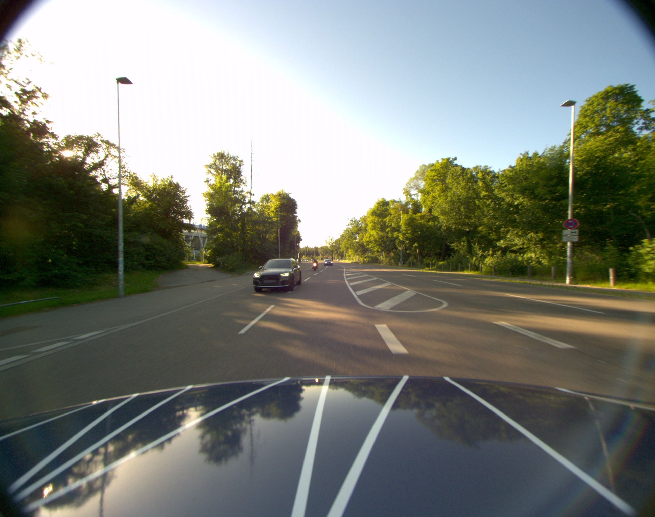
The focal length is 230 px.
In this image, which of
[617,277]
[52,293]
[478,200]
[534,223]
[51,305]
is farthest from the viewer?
[478,200]

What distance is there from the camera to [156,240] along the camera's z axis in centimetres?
2251

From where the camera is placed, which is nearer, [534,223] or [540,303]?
[540,303]

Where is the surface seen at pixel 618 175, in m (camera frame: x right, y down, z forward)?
(18.22, -5.35, 14.47)

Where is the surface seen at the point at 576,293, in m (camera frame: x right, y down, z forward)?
(9.89, 1.31, 9.18)

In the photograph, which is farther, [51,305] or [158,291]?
[158,291]

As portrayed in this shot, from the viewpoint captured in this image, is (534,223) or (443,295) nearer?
(443,295)

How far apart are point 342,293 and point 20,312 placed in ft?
37.5

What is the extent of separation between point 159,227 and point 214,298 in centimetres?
2427

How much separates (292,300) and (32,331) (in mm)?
7170

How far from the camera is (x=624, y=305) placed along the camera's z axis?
7.09 meters

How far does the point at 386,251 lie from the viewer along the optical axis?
53.7 metres

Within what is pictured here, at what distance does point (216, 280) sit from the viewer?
2007cm

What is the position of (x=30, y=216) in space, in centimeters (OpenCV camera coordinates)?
(-1392, -207, 1075)

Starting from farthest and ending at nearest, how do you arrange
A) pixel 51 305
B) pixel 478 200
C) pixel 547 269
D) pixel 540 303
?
1. pixel 478 200
2. pixel 547 269
3. pixel 51 305
4. pixel 540 303

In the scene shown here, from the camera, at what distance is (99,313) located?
7975mm

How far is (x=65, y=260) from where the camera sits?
1226 centimetres

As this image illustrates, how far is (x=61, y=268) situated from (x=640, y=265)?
96.5 ft

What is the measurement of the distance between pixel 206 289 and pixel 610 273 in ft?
71.7

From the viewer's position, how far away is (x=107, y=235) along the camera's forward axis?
14.5 metres

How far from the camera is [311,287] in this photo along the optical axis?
1366cm

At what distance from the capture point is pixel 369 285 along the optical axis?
13376 mm

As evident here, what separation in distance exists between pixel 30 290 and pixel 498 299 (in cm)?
2087
